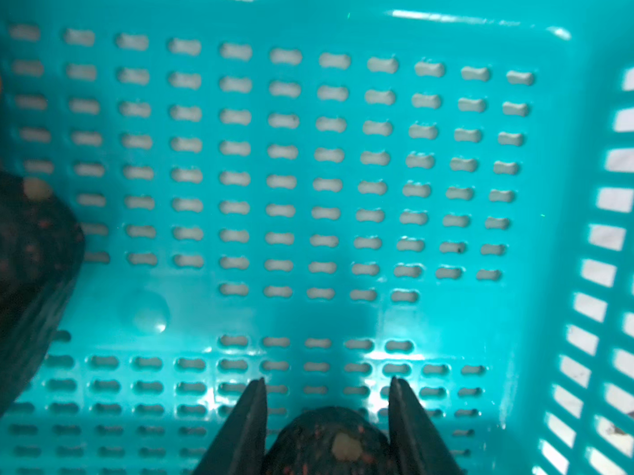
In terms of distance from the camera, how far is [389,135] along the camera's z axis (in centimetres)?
9.7

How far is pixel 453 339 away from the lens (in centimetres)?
11.1

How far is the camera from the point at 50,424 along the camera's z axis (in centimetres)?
11.8

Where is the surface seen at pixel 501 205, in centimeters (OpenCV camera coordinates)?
(6.4, -1.0, 10.1)

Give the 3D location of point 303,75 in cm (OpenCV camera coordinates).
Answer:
(-0.4, -4.7, 9.3)

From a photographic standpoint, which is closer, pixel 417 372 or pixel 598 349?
pixel 598 349

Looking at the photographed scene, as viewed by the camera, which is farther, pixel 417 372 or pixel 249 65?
pixel 417 372

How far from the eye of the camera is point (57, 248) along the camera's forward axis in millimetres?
83

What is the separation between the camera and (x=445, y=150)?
97 millimetres

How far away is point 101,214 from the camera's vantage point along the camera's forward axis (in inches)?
4.00

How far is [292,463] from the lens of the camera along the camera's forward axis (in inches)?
2.57

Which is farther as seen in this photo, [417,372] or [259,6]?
[417,372]

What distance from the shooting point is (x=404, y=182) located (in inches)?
3.92

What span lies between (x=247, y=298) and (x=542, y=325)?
4.15 inches

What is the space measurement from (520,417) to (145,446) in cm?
14.5

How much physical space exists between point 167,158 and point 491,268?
0.382 ft

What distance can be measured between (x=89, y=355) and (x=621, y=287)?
17.3cm
